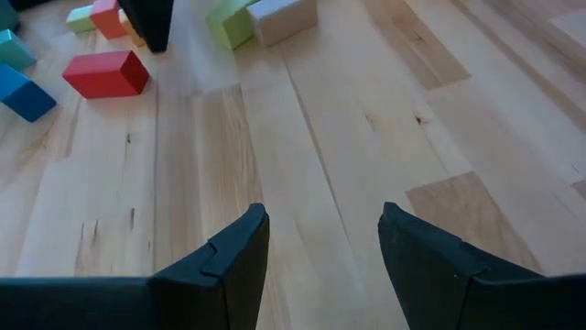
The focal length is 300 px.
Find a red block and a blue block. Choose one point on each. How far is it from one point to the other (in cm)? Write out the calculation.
Red block: at (106, 74), depth ≈ 26.1 cm
Blue block: at (23, 96), depth ≈ 26.9 cm
Difference in the image plane ≈ 8.3 cm
Depth difference = 26.9 - 26.1 = 0.8 cm
Straight-line distance = sqrt(difference in the image plane^2 + depth difference^2) = sqrt(8.3^2 + 0.8^2) = 8.3 cm
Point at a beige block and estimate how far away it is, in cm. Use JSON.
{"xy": [281, 17], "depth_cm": 27.2}
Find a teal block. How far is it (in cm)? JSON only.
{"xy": [16, 56], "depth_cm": 32.9}
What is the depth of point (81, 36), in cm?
36.0
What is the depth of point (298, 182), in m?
0.201
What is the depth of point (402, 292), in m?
0.087
